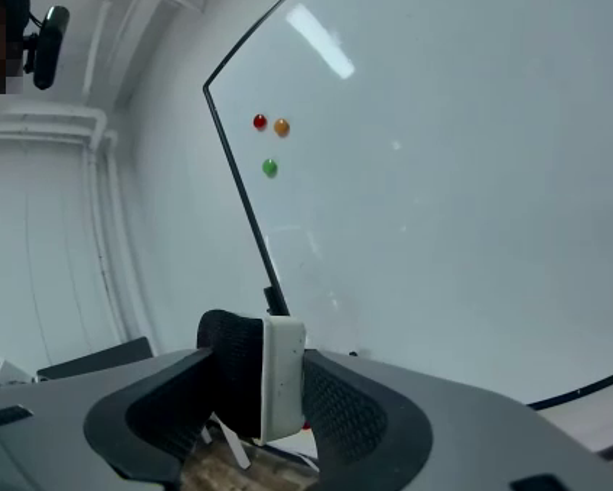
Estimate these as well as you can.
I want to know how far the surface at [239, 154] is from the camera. 18.4 inches
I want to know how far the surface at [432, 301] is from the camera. 12.2 inches
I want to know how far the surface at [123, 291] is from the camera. 51.3 inches
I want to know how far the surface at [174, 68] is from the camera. 47.3 inches
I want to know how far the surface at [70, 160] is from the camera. 44.8 inches
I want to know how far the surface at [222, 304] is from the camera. 45.8 inches
